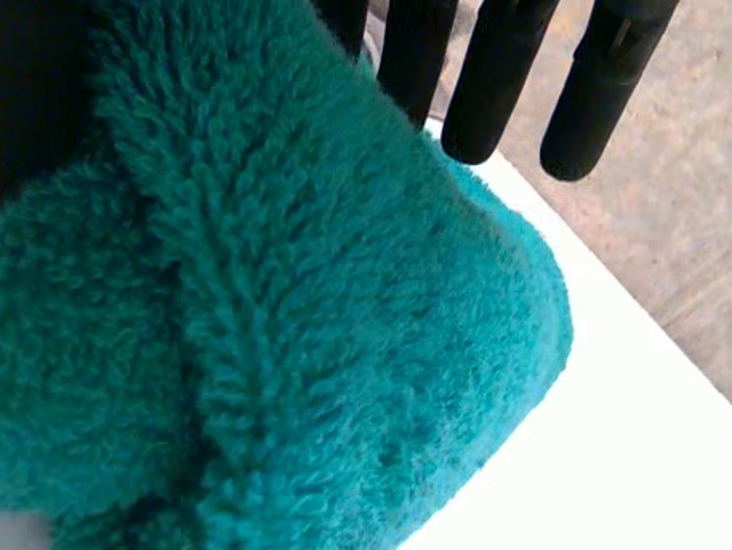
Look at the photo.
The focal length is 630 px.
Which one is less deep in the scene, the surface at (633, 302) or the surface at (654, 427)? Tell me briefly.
The surface at (654, 427), I think.
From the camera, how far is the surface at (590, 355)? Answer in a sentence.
The surface at (590, 355) sits about 13.5 in away.
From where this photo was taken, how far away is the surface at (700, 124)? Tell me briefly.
Estimated at 24.2 in.
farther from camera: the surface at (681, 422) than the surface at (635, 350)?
No.
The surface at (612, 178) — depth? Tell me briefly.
About 25.9 in from the camera.
